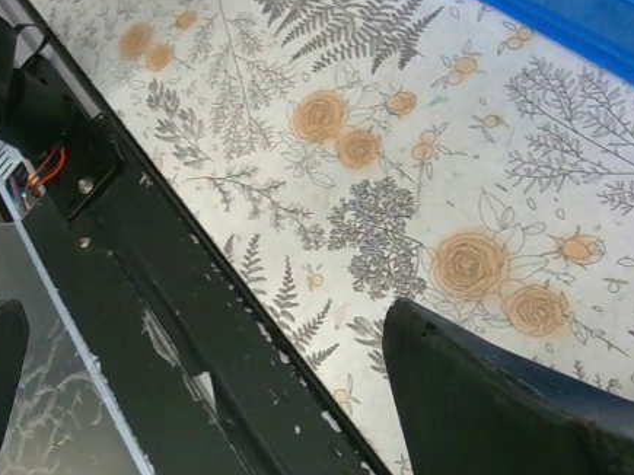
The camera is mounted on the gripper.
the spot at pixel (142, 114) depth (from camera) (mm): 515
greater camera distance (the spot at pixel (53, 469), the spot at pixel (515, 201)): spot at pixel (53, 469)
range to the spot at pixel (165, 246) (mm): 459
Distance (the spot at pixel (165, 246), the spot at pixel (53, 469)) (mm): 184
which nearer the spot at pixel (472, 308) or the spot at pixel (198, 191): spot at pixel (472, 308)
